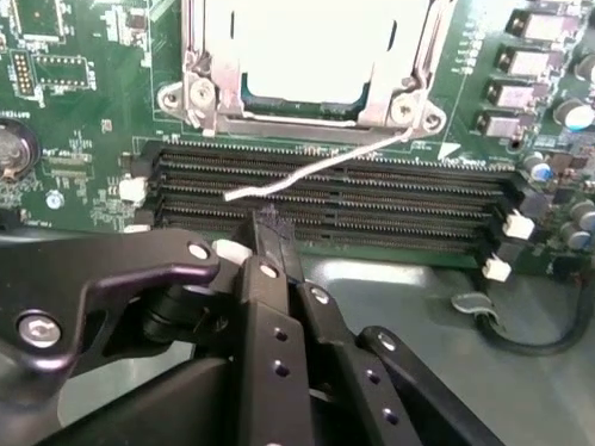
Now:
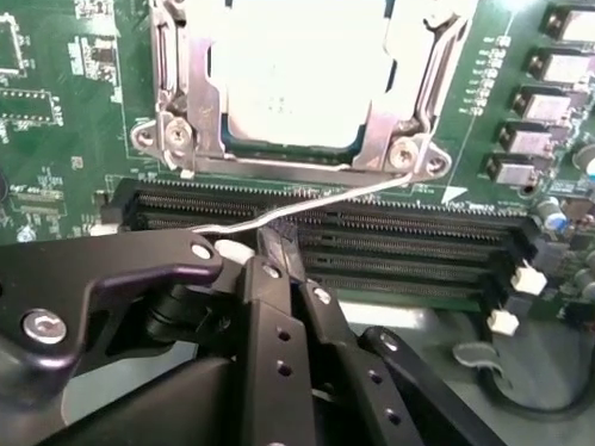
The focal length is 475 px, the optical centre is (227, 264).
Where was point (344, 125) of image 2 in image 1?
[350, 82]
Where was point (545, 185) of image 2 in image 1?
[530, 140]
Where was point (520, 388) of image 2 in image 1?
[514, 332]
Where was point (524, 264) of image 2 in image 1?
[513, 212]
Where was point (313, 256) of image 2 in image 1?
[321, 212]
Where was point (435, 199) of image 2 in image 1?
[432, 156]
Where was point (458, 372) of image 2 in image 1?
[457, 320]
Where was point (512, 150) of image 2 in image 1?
[499, 105]
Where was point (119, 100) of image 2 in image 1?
[149, 65]
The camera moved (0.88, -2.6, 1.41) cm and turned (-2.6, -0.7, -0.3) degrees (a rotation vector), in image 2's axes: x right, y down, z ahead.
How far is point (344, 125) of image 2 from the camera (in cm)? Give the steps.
In image 1: (350, 82)
Lens distortion: small
Corrected for the turn = (350, 82) rotated by (2.6, 0.7, 0.3) degrees = (360, 57)
Shift in y = 57 - 125 = -68 px
Pixels from centre = 57 - 264 = -207 px
Depth = (focal length * move down - pixels from centre * move ahead) / shift = (475 * (-2.6) - (-207) * 1.41) / (-68) = (-1235 - (-291.87)) / (-68) = -943.13 / (-68) = 13.9 cm
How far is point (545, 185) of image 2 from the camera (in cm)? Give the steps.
In image 1: (530, 140)
Lens distortion: small
Corrected for the turn = (530, 140) rotated by (2.6, 0.7, 0.3) degrees = (543, 117)
Shift in y = 117 - 185 = -68 px
Pixels from centre = 117 - 264 = -147 px
Depth = (focal length * move down - pixels from centre * move ahead) / shift = (475 * (-2.6) - (-147) * 1.41) / (-68) = (-1235 - (-207.27)) / (-68) = -1027.73 / (-68) = 15.1 cm
